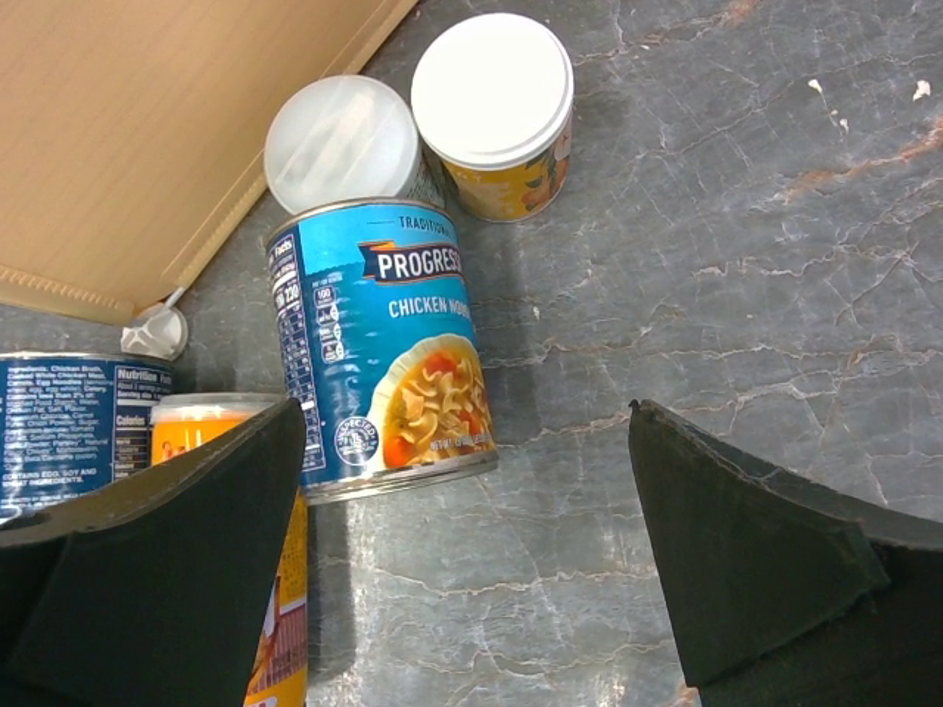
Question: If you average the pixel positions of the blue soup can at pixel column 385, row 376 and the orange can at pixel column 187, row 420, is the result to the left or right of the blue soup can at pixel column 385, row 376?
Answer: Left

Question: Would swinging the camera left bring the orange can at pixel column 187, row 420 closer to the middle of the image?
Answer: Yes

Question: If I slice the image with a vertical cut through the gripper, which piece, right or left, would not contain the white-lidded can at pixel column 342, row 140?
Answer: Right

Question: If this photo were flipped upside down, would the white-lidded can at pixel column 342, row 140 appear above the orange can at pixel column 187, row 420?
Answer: No

